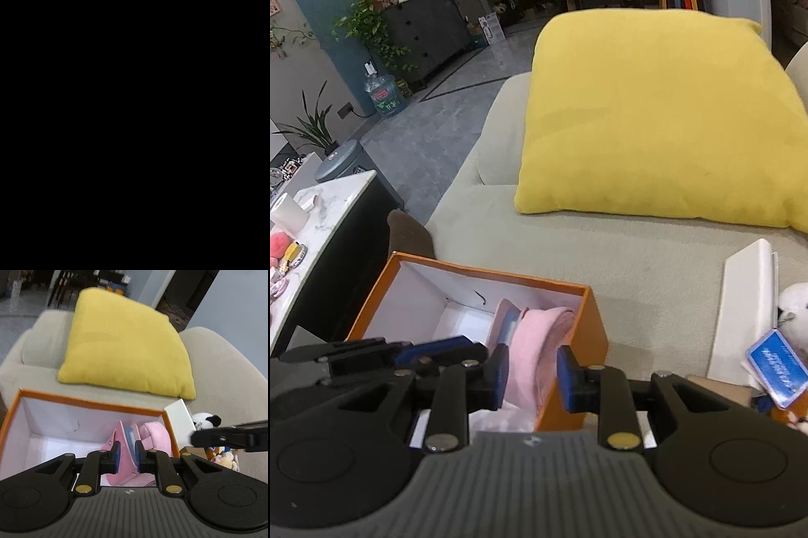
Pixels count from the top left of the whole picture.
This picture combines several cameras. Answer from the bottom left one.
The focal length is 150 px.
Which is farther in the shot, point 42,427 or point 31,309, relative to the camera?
point 31,309

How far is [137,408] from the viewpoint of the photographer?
24.1 cm

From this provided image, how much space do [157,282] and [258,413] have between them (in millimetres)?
2014

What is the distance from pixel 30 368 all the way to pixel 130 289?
93.90 inches

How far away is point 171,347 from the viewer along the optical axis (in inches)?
19.44

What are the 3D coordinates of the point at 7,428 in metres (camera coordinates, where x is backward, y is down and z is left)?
(-0.135, 0.028, 0.148)

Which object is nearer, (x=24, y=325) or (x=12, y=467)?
(x=12, y=467)

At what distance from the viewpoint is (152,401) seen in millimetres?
470

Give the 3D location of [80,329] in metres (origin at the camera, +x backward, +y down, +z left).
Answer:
(-0.381, -0.206, 0.149)

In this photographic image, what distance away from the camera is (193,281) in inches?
102.97

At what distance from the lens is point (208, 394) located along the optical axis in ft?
1.699

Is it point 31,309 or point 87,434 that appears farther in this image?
point 31,309

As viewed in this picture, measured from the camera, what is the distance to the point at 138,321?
45.6 cm

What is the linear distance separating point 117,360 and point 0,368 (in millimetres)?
379

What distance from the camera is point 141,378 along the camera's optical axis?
1.436ft

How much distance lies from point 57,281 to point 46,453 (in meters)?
2.992

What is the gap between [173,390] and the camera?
49.8 cm
